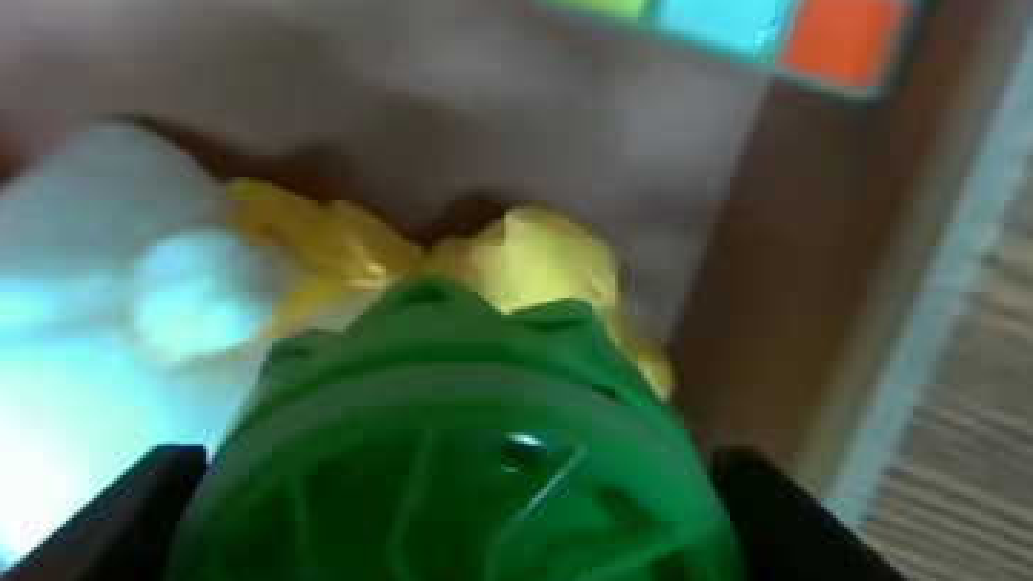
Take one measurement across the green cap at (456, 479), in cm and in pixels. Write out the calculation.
Actual span ≈ 4.2 cm
Endpoints: (204, 479), (708, 479)
Span in pixels = 708 - 204 = 504 px
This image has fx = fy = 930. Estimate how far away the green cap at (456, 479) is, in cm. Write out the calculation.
Depth = focal length × actual span / span in pixels = 930 × 4.2 / 504 = 7.8 cm
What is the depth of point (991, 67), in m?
0.12
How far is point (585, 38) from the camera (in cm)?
19.3
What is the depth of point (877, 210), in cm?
14.1
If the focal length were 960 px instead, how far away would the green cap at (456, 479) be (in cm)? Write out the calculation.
Depth = focal length × actual span / span in pixels = 960 × 4.2 / 504 = 8.0 cm
